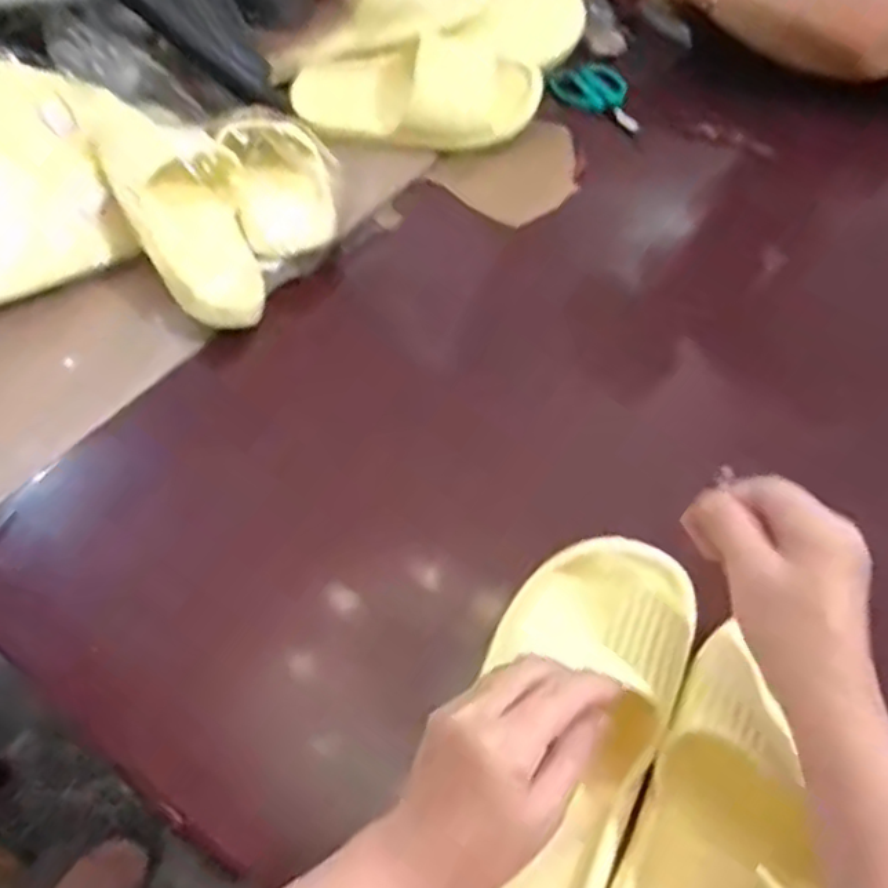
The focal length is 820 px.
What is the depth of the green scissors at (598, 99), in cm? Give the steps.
Edges: (545, 82), (639, 125)
Real size parallel to the image plane ≈ 11.7 cm
Size in the image = √((639 - 545)² + (125 - 82)²) = 103 px
Depth = focal length × real size / size in the image = 820 × 11.7 / 103 = 93.1 cm
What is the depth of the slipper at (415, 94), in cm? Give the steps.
Edges: (296, 75), (538, 108)
Real size parallel to the image plane ≈ 26.0 cm
Size in the image = √((538 - 296)² + (108 - 75)²) = 244 px
Depth = focal length × real size / size in the image = 820 × 26.0 / 244 = 87.4 cm
